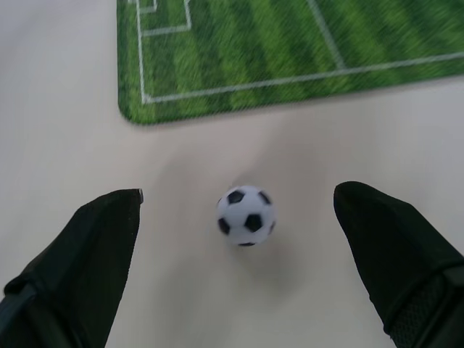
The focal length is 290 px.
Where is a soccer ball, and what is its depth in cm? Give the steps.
Pixel: (245, 213)
Endpoints: (241, 186), (250, 245)
Size in pixels = sqrt((250 - 241)^2 + (245 - 186)^2) = 60 px
Physical size ≈ 2.3 cm
Depth = focal length * physical size / size in pixels = 290 * 2.3 / 60 = 11.1 cm
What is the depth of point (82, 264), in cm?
6.0
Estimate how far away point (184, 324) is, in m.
0.103
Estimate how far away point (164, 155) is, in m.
0.139
